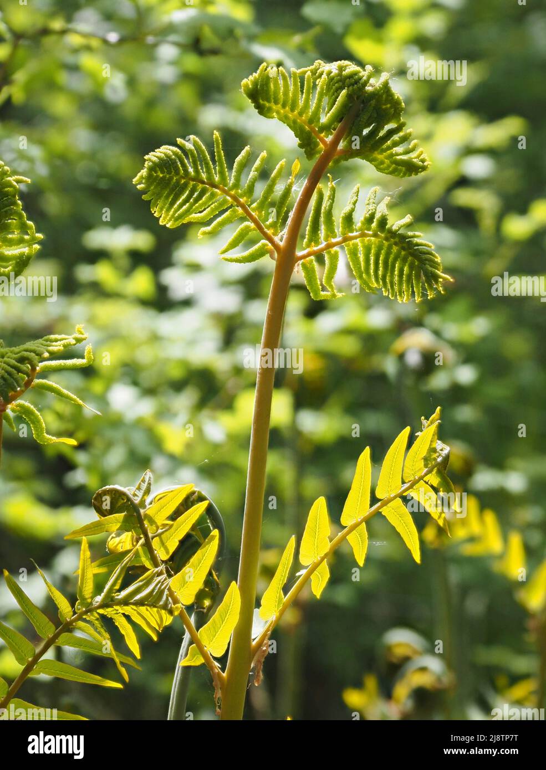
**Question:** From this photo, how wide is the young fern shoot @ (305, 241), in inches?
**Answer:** approximately 3.7 in

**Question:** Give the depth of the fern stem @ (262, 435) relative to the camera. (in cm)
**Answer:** approximately 35.2 cm

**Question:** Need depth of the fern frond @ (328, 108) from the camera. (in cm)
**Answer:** approximately 35.2 cm

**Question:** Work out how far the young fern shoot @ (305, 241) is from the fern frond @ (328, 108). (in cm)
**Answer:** approximately 4.4 cm

